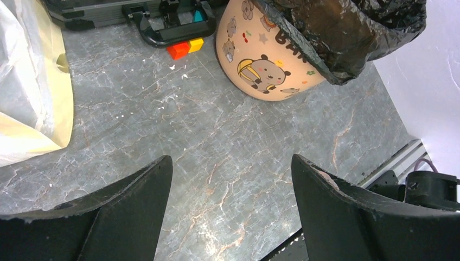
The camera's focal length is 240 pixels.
How much further along its pointing direction must the tool tip go to reach the level of the black trash bag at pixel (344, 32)? (in centimeters)
Answer:
15.6
